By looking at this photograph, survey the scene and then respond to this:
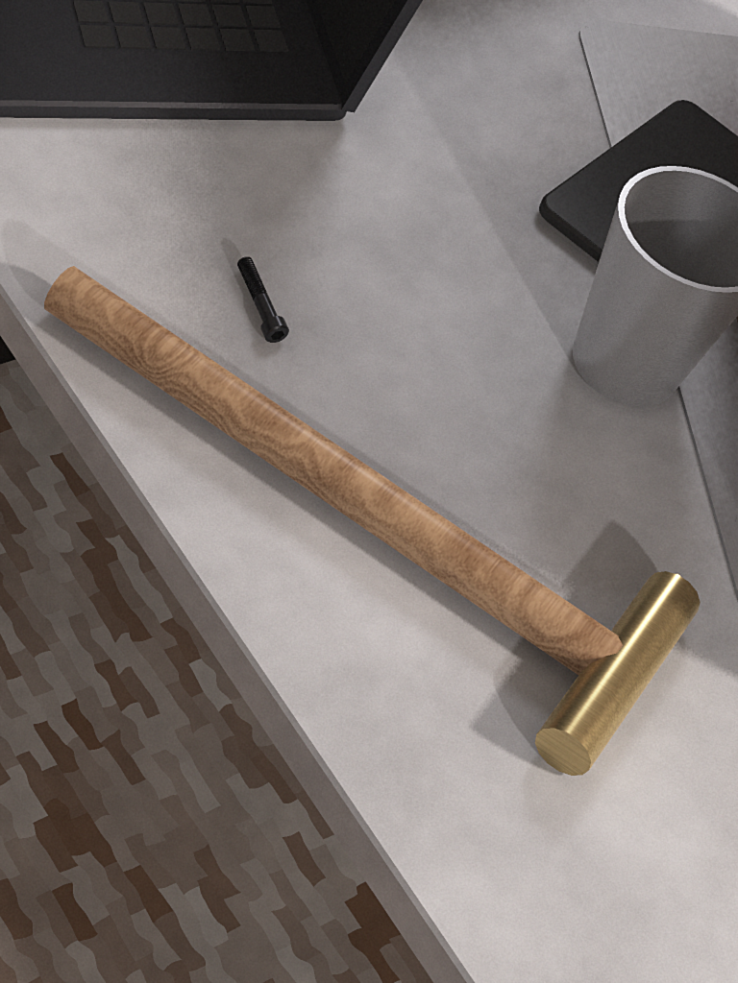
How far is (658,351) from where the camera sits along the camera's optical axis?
3.309ft

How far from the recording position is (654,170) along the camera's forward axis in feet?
3.304

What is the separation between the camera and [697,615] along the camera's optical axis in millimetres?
981

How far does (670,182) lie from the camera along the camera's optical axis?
101.6cm

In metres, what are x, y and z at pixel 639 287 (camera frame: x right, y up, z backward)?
(0.126, 0.095, -0.982)

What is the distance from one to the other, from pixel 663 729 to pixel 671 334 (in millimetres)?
190

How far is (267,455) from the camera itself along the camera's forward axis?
3.132 ft

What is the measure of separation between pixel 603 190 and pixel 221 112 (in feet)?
0.685

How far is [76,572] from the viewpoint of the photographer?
1.824 meters

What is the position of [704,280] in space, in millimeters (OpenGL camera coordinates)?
(167, 105, -1045)

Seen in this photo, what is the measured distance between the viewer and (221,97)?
1.093m

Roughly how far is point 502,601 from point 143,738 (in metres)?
0.861

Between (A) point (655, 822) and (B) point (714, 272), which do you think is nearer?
(A) point (655, 822)

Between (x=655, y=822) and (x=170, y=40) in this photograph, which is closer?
(x=655, y=822)

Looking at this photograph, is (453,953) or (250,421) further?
(250,421)

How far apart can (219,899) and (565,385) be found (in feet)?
2.491

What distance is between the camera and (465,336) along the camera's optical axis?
105.2cm
